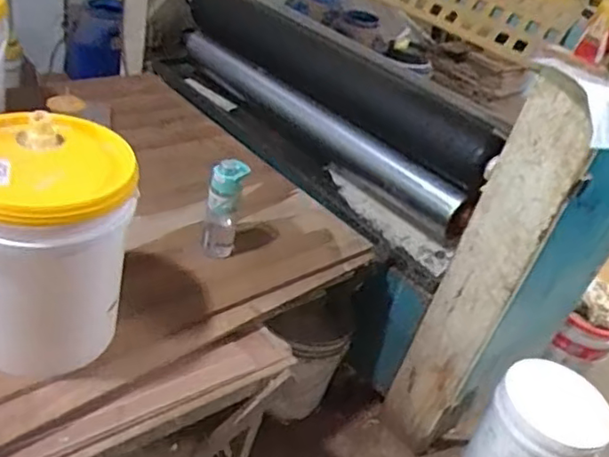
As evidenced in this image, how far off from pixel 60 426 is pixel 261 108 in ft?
4.438

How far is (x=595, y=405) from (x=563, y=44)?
34.85 inches

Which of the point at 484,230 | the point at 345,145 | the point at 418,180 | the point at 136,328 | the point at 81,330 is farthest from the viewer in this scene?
the point at 345,145

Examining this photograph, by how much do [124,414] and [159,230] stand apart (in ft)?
1.671

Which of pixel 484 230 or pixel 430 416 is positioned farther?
pixel 430 416

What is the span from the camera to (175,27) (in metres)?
2.071

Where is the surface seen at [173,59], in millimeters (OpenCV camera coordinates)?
(-484, -627, 2229)

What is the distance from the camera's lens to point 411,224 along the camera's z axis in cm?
175.1

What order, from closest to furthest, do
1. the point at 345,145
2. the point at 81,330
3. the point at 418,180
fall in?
the point at 81,330 < the point at 418,180 < the point at 345,145

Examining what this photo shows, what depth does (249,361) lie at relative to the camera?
1.244 meters

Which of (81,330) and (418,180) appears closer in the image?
(81,330)

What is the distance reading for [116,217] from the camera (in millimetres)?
889

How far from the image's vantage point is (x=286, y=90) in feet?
6.668

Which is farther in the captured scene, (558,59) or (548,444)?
(548,444)

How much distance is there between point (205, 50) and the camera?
2.148 metres

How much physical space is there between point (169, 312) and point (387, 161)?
82.9cm

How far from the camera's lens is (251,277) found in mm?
1324

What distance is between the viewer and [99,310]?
1.027 meters

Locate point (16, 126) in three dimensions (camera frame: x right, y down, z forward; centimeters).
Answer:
(-46.6, -16.5, 96.1)

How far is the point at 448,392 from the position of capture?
5.379ft

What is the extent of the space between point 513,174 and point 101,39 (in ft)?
5.847

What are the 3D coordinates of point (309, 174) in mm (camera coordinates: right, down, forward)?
(16, -168, 1910)

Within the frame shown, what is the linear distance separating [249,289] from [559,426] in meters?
0.887
